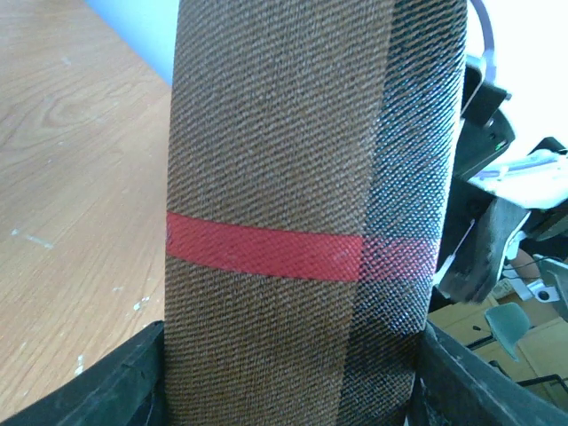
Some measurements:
Q1. Let me know how far beyond the spot at <264, 64> the spot at <90, 315> sits along the viewing direction.
1: 43.5 centimeters
2: 79.5 centimeters
3: 23.8 centimeters
A1. 3

Q2. Estimate the camera's range to the spot at <117, 291>.
1: 23.8 centimeters
2: 16.8 centimeters
3: 11.8 centimeters
4: 33.8 centimeters
A2. 4

Q3. Distance of the spot at <528, 342> from the lens?
1: 299.9 centimeters
2: 80.9 centimeters
3: 193.8 centimeters
4: 125.3 centimeters
A3. 1

